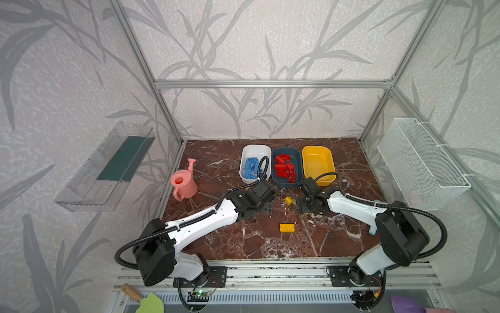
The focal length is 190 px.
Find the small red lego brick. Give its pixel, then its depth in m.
(290, 166), 1.061 m
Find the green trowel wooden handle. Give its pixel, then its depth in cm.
(133, 293), 70.2 cm
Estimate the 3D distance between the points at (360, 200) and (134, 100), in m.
0.980
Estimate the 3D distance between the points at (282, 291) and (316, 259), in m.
0.193
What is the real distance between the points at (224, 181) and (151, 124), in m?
0.478
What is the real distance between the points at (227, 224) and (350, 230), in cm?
61.2
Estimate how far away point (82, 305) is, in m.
0.608
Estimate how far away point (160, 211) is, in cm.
95.4
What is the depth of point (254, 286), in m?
0.740
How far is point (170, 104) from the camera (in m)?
1.067
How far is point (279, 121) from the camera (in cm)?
117.0
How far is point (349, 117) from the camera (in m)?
1.156
